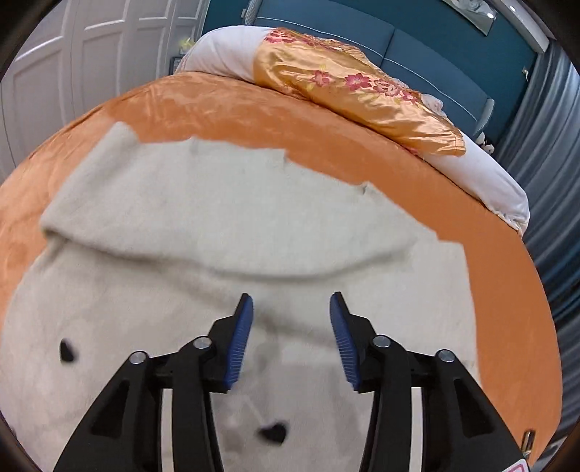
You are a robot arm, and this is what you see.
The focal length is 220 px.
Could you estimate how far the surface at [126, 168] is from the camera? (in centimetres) The camera is 20.1 cm from the surface at [126, 168].
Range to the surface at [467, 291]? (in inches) It's 9.4 in away.
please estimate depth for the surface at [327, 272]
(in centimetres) Maybe 20.2 cm.
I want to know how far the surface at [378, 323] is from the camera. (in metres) That's 0.182 m.
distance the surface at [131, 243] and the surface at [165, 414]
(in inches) It comes to 5.5 in.
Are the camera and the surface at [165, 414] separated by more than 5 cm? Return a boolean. true
